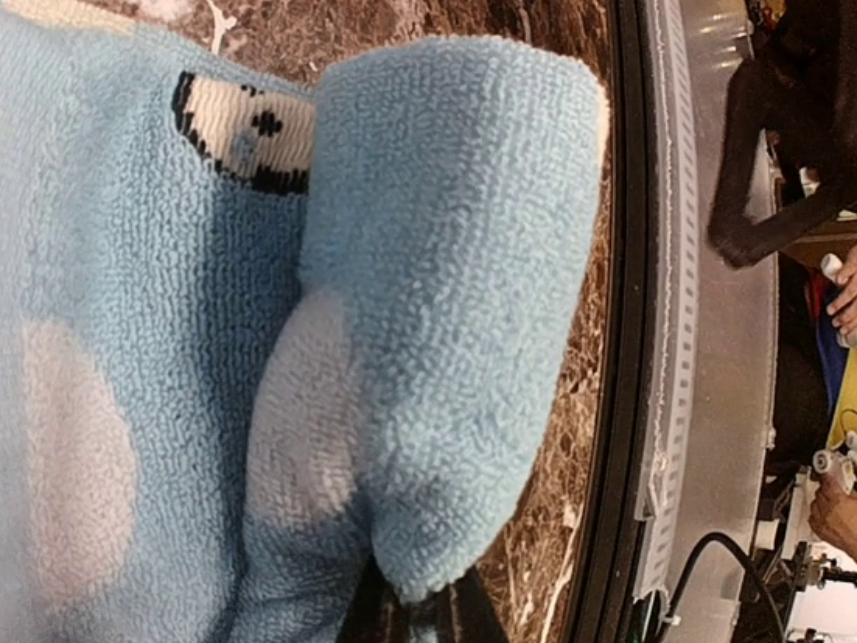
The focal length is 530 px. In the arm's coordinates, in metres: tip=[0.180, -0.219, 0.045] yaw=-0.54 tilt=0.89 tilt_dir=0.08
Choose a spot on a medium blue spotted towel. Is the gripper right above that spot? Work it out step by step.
Medium blue spotted towel: at (240, 371)
Where the gripper would land: (322, 521)
Offset right in the picture: about -0.024 m
Offset up in the picture: about 0.039 m
Picture right, in the arm's axes = (cos(yaw), sin(yaw)) = (cos(-0.54), sin(-0.54)) = (0.858, -0.514)
Picture up, in the arm's axes = (-sin(yaw), cos(yaw)) = (0.514, 0.858)
Move = offset right * picture right + offset up * picture up = -0.024 * (0.858, -0.514) + 0.039 * (0.514, 0.858) = (-0.001, 0.046) m
Target = tip + move = (0.180, -0.219) + (-0.001, 0.046) = (0.179, -0.173) m
Distance to move = sqrt((-0.001)^2 + 0.046^2) = 0.046 m
Lined up (within 0.02 m)? 0.046 >= 0.02, so no
